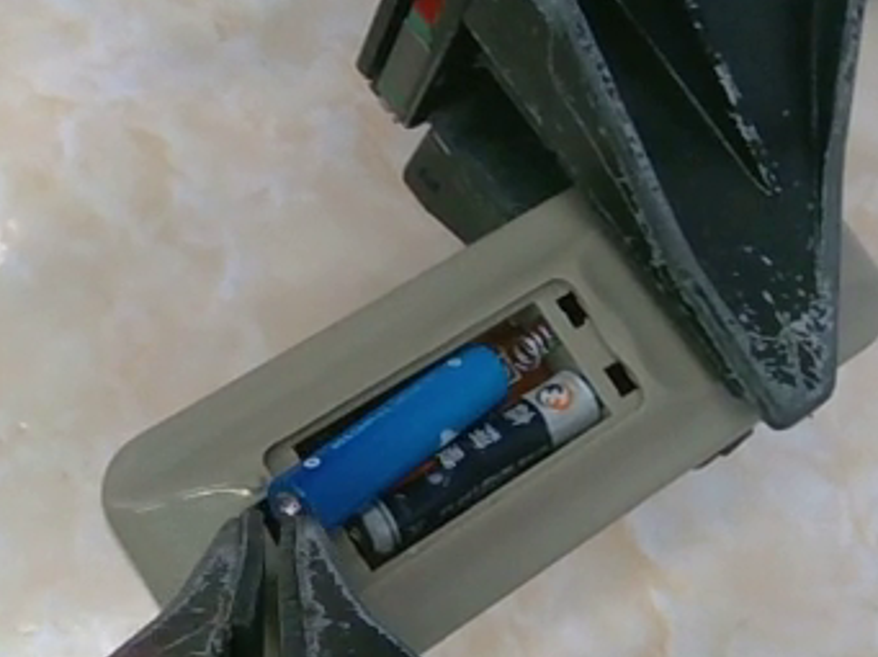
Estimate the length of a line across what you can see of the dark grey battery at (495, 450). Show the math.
Real size: about 4.2 cm
Edges: (359, 541), (591, 387)
Apparent size = sqrt((591 - 359)^2 + (541 - 387)^2) = 278 px
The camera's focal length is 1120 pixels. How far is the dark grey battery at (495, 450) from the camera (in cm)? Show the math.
Depth = focal length * real size / apparent size = 1120 * 4.2 / 278 = 16.9 cm
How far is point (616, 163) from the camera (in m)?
0.16
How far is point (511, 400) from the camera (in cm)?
16.6
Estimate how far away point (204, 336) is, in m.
0.33
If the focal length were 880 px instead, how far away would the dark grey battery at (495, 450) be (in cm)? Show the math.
Depth = focal length * real size / apparent size = 880 * 4.2 / 278 = 13.3 cm
